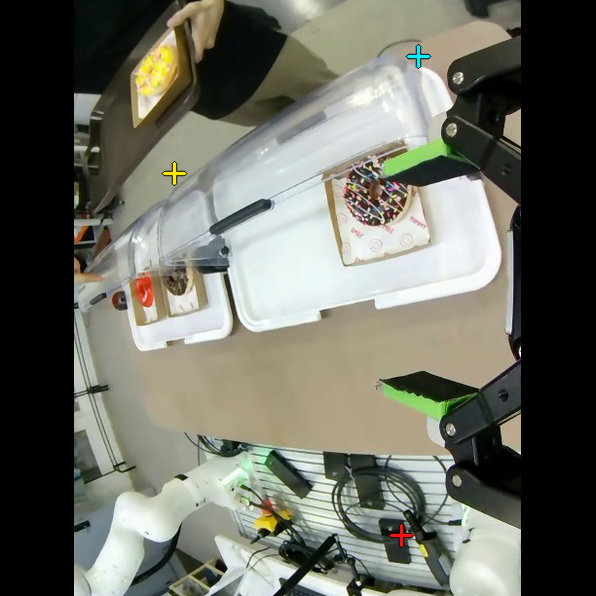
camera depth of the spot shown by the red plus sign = 66.2 cm
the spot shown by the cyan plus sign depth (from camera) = 39.9 cm
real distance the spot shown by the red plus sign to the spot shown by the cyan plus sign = 92.5 cm
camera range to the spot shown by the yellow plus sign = 216.6 cm
